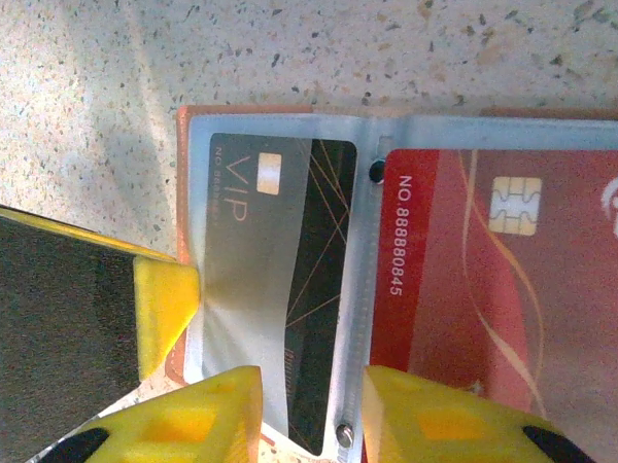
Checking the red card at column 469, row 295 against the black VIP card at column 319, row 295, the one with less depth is the red card.
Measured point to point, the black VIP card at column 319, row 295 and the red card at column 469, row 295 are 3.8 cm apart.
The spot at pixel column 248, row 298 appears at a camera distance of 12.3 cm.
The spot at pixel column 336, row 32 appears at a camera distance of 11.2 cm.
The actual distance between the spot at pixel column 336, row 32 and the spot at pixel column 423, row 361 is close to 8.9 cm.
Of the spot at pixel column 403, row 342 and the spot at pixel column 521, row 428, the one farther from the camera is the spot at pixel column 403, row 342.
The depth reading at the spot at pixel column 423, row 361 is 9.1 cm.
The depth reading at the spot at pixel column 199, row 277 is 13.7 cm.
